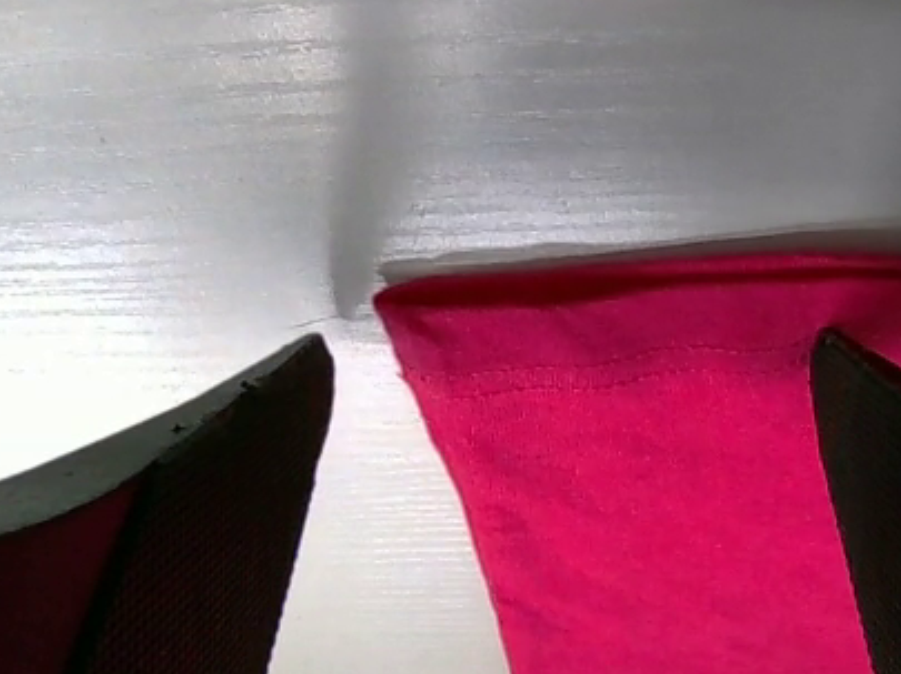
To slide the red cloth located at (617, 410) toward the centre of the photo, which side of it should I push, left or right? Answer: right
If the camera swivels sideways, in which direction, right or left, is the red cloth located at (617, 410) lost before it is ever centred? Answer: left
